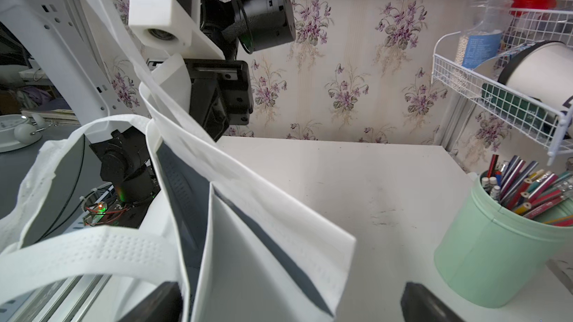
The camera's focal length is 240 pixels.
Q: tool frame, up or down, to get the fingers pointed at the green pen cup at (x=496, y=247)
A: Down.
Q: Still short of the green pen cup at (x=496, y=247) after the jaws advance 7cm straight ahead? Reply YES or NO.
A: YES.
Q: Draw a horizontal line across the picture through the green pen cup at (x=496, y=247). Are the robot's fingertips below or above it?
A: Below.
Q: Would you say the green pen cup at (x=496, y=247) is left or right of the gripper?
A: Right.
